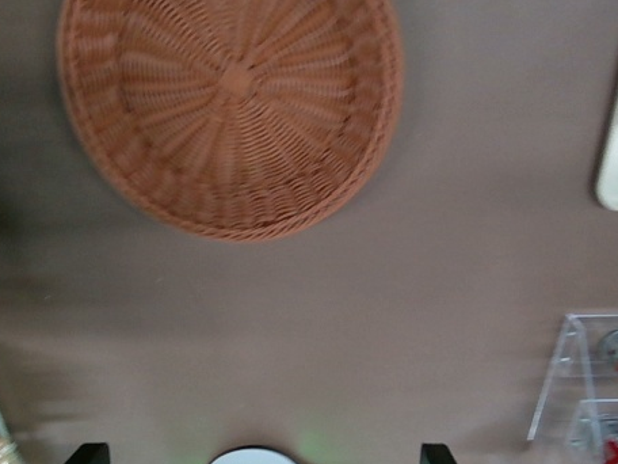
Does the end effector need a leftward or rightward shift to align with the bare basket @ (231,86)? Left
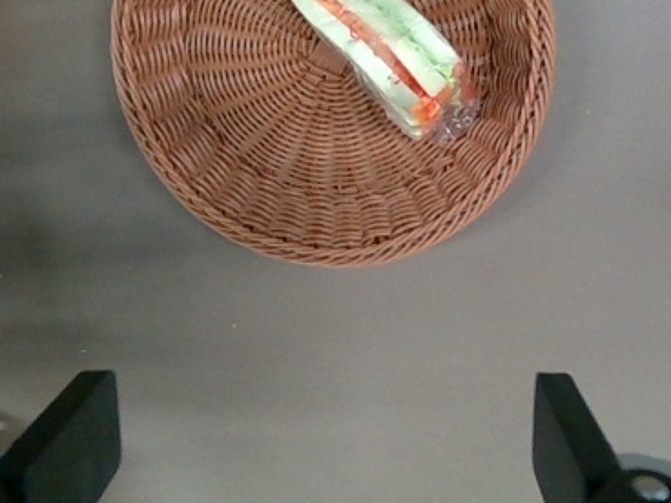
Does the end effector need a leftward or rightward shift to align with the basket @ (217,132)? Left
